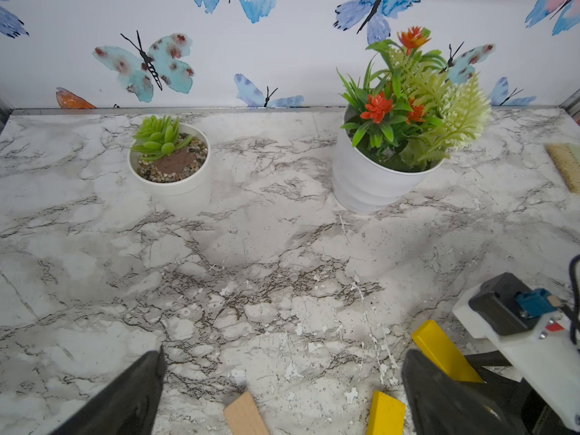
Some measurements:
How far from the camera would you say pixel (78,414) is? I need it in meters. about 0.060 meters
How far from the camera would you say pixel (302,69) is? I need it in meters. about 0.442 meters
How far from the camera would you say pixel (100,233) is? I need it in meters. about 0.311 meters
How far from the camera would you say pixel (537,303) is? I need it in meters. about 0.180 meters
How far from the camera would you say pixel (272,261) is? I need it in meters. about 0.328 meters
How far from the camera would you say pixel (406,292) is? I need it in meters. about 0.335 meters
